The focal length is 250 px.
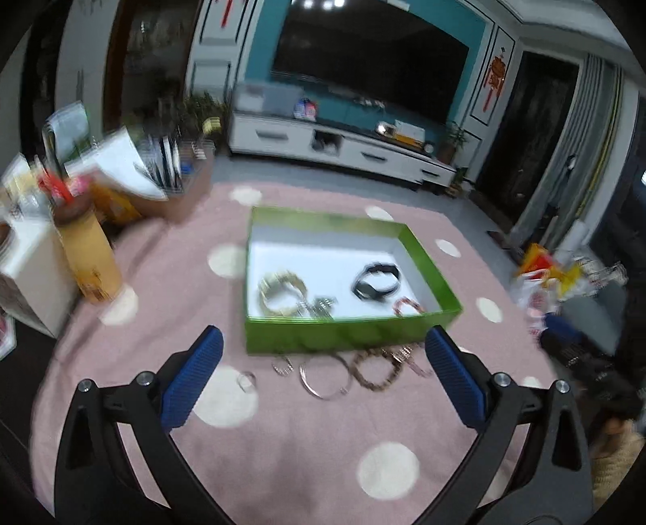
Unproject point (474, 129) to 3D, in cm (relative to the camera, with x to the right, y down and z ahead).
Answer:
(164.3, -137.1, 207.6)

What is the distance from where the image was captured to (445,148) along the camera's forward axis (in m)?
2.119

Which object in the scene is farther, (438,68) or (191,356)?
(438,68)

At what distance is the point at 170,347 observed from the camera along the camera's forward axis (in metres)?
0.230

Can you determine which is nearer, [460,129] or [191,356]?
[191,356]

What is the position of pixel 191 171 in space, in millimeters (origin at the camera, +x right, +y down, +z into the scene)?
(-255, -163, 413)

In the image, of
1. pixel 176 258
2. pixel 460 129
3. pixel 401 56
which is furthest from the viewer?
pixel 460 129

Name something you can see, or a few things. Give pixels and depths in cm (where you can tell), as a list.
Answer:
- pink dotted counter [283, 444]: 18.7 cm
- gold bangle [282, 292]
- yellow canister [91, 259]

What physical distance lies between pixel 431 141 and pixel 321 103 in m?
1.166

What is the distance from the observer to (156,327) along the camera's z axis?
24.0 cm

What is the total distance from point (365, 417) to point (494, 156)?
125.18 inches

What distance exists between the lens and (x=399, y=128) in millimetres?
2013

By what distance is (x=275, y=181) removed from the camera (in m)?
1.607

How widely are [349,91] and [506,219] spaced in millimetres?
2066

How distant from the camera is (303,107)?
1.628 m

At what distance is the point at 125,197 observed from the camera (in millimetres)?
296

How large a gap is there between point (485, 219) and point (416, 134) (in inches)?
47.52

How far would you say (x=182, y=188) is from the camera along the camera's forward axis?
0.378m
